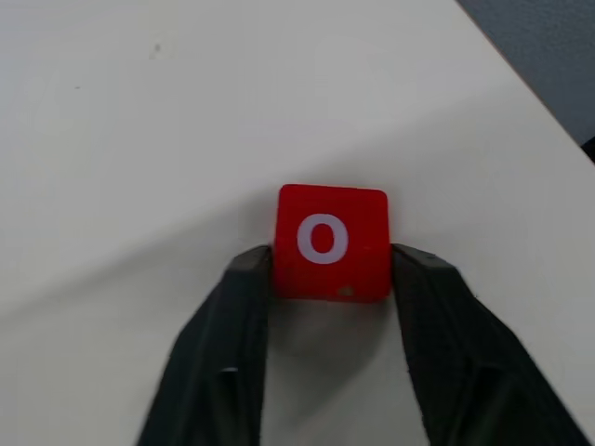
Input: Depth of the spot at pixel <341, 251> from the viewer? Tell me briefly.
Output: Roughly 9.4 centimetres.
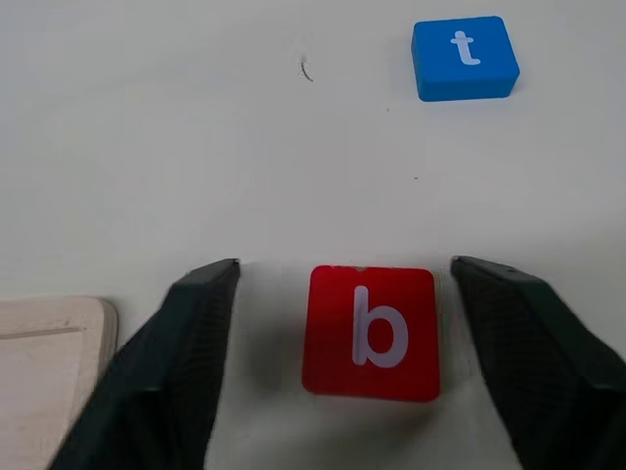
Input: Depth of the spot at pixel <394, 54> from the viewer? Tell me briefly.
Output: Roughly 14.9 centimetres.
